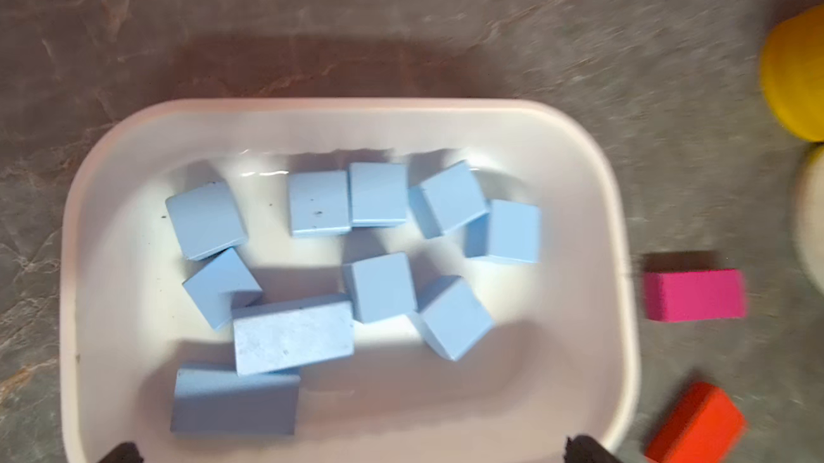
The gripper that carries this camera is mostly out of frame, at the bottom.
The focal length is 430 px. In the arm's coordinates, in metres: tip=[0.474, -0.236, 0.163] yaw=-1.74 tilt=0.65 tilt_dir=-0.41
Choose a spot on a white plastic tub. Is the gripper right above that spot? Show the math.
White plastic tub: at (344, 108)
Spot straight below the gripper: (312, 367)
Offset right in the image ≈ 0.009 m
Offset up in the image ≈ 0.110 m
Image right, in the arm's axes = (cos(yaw), sin(yaw)) = (cos(-1.74), sin(-1.74)) = (-0.168, -0.986)
Image up, in the arm's axes = (-sin(yaw), cos(yaw)) = (0.986, -0.168)
Move = offset right × image right + offset up × image up = 0.009 × (-0.168, -0.986) + 0.110 × (0.986, -0.168) = (0.107, -0.027) m
New position = tip + move = (0.474, -0.236) + (0.107, -0.027) = (0.581, -0.263) m
Distance to move = √(0.107² + (-0.027)²) = 0.110 m
Lined up (within 0.02 m)? 0.110 ≥ 0.02, so no
